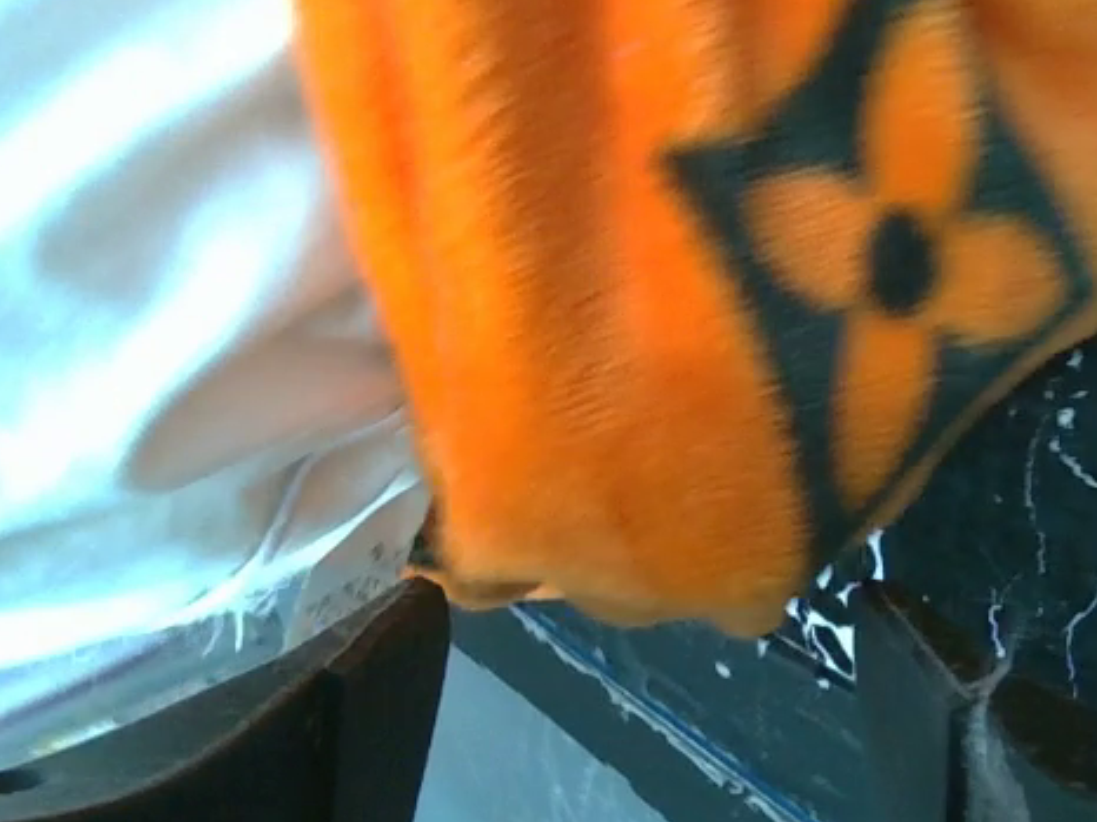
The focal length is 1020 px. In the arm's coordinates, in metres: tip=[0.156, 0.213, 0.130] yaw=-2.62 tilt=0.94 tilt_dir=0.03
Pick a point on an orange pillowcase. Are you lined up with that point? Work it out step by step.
Orange pillowcase: pixel (782, 154)
Going straight down, the gripper lands at: (1081, 392)
Gap right in the image ≈ 0.020 m, ignoring height (the point only appears left of the landing spot because of the viewpoint)
Gap up in the image ≈ 0.066 m
Image right, in the arm's axes = (cos(yaw), sin(yaw)) = (cos(-2.62), sin(-2.62)) = (-0.867, -0.498)
Image up, in the arm's axes = (-sin(yaw), cos(yaw)) = (0.498, -0.867)
Move = gap right · image right + gap up · image up = 0.020 · (-0.867, -0.498) + 0.066 · (0.498, -0.867) = (0.016, -0.067) m
Target = tip + move = (0.156, 0.213) + (0.016, -0.067) = (0.172, 0.146) m
Length of the move = √(0.016² + (-0.067)²) = 0.069 m
Lined up (within 0.02 m)? 0.069 ≥ 0.02, so no
